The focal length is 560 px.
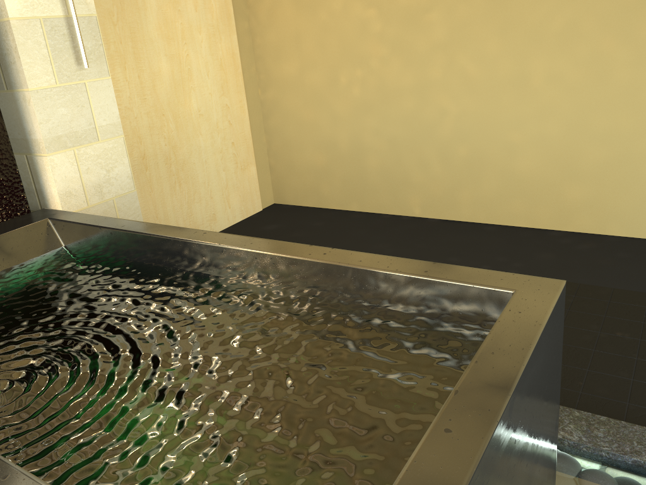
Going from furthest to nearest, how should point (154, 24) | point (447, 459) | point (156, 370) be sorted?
point (154, 24)
point (156, 370)
point (447, 459)

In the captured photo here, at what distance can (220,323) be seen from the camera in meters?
1.53

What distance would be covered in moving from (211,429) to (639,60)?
3033 mm

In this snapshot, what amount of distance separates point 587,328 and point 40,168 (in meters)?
2.69

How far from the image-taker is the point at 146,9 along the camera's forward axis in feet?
11.4

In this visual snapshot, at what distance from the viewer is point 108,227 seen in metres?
2.08

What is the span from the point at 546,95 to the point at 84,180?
2.67 m

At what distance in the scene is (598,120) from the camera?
3239 mm

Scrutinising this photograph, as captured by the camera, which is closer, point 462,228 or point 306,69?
point 462,228

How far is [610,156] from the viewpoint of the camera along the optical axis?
3.27 meters

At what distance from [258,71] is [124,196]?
1.80 meters

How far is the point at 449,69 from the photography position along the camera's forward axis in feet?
11.8

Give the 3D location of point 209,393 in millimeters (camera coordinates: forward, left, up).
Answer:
(1229, 249, -351)

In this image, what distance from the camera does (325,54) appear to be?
4.05 meters

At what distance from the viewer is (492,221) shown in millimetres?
3802

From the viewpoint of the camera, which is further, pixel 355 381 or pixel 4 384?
pixel 4 384

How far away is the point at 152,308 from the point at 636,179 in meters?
2.86

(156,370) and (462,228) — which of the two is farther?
(462,228)

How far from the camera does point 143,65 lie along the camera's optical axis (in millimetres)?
3509

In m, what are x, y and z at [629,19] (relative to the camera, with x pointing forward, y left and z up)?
(2.99, -1.64, 1.14)

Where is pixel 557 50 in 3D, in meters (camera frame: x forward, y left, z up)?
(3.23, -1.36, 1.06)

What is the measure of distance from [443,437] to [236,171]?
367 centimetres

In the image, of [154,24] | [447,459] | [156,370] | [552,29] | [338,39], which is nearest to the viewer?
[447,459]
